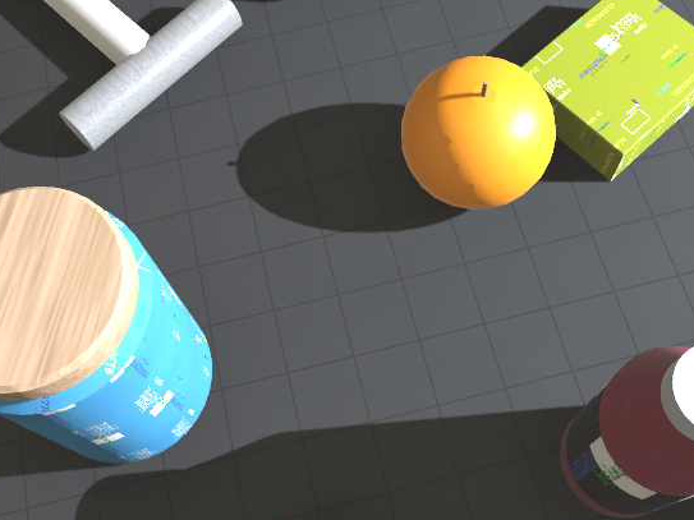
[INFO] depth at the jar at pixel <64, 326>: 28.2 centimetres.
[INFO] depth at the bottle at pixel <658, 431>: 28.1 centimetres.
[INFO] depth at the box at pixel <624, 76>: 43.0 centimetres.
[INFO] depth at the hammer at pixel <116, 38>: 46.0 centimetres.
[INFO] depth at the surface at <451, 137>: 38.3 centimetres.
[INFO] depth at the surface at <84, 488>: 39.4 centimetres.
[INFO] the surface at <196, 93> depth from viewpoint: 47.3 centimetres.
